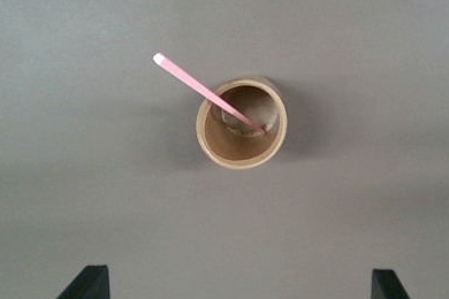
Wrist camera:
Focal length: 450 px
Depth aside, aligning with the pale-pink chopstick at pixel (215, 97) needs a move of 1.5 inches left and 1.9 inches up.
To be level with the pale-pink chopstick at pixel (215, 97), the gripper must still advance 9.2 inches.
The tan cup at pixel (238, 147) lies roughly 11.8 inches from the fingertips.
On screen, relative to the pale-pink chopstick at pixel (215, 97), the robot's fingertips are lower.
